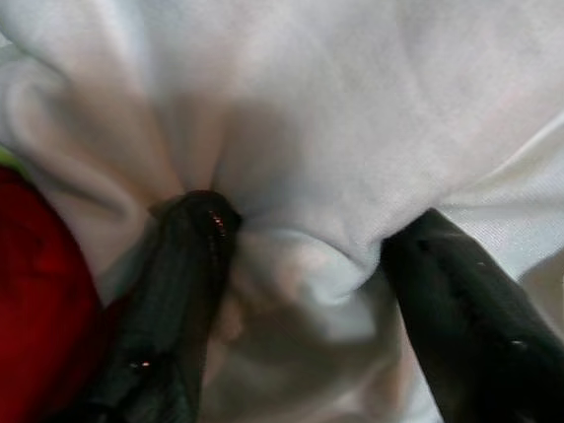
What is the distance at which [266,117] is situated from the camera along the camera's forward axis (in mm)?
78

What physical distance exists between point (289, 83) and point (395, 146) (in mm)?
23

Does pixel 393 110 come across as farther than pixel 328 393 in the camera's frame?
No

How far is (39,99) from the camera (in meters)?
0.082

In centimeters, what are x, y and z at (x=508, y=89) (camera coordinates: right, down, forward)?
(3.7, -2.0, 6.6)

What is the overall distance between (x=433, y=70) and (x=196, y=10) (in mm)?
46

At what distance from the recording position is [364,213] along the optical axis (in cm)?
7.4

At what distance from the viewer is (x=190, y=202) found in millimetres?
82

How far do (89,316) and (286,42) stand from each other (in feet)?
0.240

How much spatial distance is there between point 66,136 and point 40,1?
2.7 cm

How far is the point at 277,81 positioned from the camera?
7.5 cm

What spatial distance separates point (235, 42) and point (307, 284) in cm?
5.0

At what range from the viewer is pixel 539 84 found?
67 millimetres

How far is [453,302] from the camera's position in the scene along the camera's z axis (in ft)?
0.216

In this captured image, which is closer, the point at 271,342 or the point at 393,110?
the point at 393,110

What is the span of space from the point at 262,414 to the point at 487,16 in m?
0.093

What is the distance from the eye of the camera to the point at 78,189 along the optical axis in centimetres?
8.8

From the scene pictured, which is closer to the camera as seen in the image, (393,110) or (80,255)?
(393,110)

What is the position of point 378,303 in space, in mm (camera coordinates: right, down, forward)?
(21, 20, 87)

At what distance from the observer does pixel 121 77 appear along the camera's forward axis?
0.273 feet

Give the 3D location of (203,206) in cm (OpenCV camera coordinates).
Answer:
(-1.6, -0.1, 8.2)
